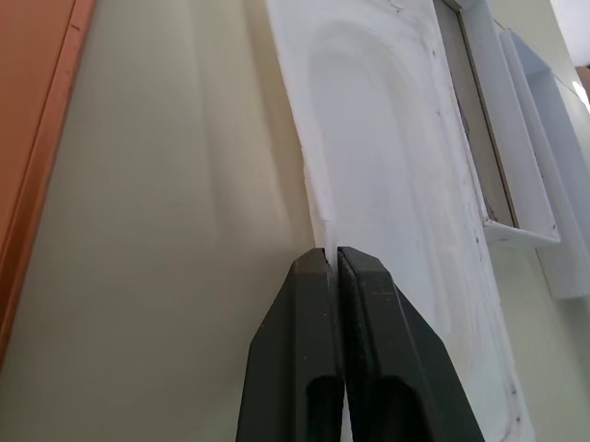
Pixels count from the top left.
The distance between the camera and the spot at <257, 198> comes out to 10.2 centimetres.
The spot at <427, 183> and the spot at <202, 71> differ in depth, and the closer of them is the spot at <202, 71>.
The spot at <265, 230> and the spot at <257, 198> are 0.9 centimetres apart.
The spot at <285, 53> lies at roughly 12.2 centimetres from the camera.
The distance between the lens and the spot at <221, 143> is 10.0 centimetres.
